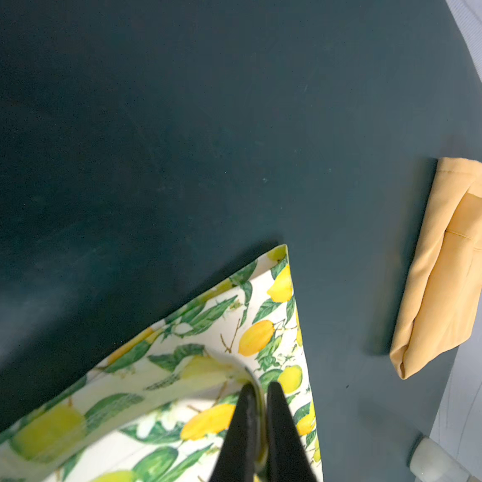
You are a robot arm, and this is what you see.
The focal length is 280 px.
Input: Say how far the tool tip is from the mustard-yellow skirt at (442, 279). Give it in centimeters. A rough figure will do. Reply in plain English.
Output: Distance from the claw tips to the mustard-yellow skirt at (442, 279) is estimated at 26 cm.
